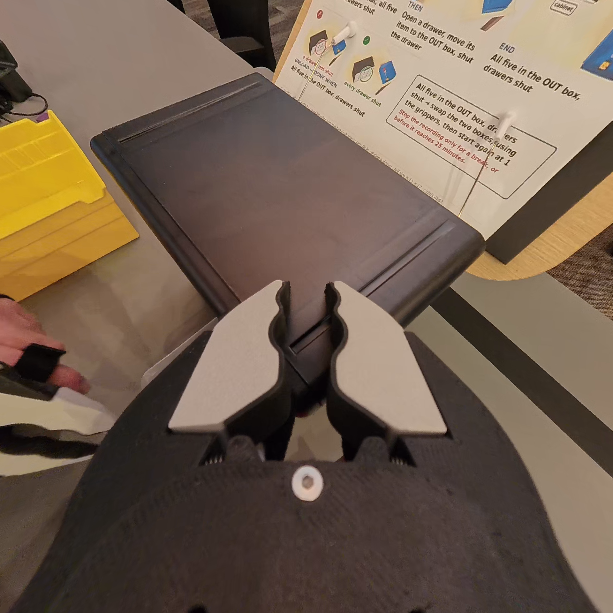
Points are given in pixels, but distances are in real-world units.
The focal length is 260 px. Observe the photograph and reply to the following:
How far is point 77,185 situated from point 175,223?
1.584 feet

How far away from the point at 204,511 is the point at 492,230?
25.1cm

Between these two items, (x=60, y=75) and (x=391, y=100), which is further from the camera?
(x=60, y=75)

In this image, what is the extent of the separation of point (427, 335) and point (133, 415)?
36.6cm

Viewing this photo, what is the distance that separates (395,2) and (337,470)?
1.138 feet

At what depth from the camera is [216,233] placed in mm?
161

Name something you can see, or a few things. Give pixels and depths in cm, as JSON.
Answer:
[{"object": "instruction sheet", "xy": [464, 83], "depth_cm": 20.4}, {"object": "pale wooden board", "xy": [537, 262], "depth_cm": 19.6}, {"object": "counter", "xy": [109, 43], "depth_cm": 69.7}, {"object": "yellow bin", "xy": [46, 199], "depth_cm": 45.8}]

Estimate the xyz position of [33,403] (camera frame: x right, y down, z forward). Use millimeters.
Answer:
(-188, 67, 177)

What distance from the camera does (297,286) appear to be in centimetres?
14.7

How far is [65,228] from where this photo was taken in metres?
0.338

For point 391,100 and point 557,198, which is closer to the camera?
point 557,198

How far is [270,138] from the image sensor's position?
199mm

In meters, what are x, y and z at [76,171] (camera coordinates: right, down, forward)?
(-0.411, -0.241, 0.459)

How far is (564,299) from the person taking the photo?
38.4 centimetres

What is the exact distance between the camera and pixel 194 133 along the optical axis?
0.200 m

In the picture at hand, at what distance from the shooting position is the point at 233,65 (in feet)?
2.149

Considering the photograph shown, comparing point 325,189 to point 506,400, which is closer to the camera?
point 325,189

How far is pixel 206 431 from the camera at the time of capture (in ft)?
0.203
